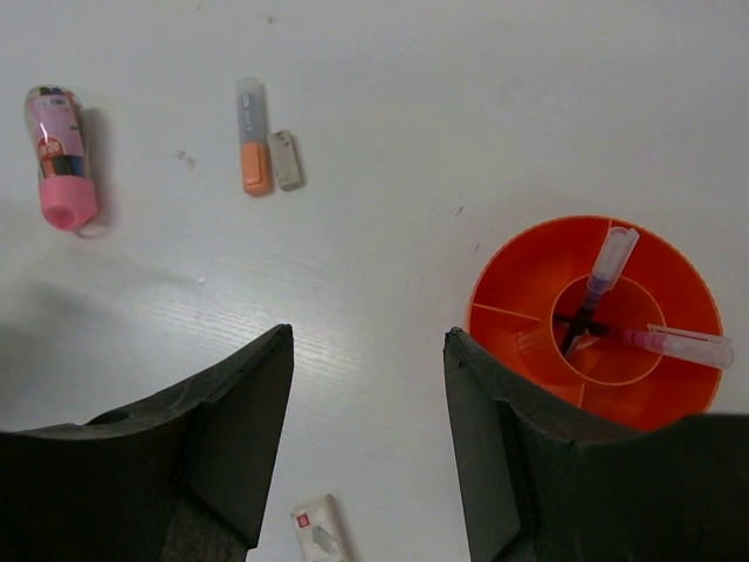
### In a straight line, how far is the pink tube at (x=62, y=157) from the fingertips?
39.9cm

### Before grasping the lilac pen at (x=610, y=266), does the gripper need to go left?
no

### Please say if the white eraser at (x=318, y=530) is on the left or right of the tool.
left

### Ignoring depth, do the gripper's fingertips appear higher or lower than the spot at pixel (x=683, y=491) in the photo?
higher

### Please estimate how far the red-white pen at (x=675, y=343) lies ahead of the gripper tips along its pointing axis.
4.1cm

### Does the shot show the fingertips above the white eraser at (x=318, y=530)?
yes

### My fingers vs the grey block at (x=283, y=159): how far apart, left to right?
8.6cm left

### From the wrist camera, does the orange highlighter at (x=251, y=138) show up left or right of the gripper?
left

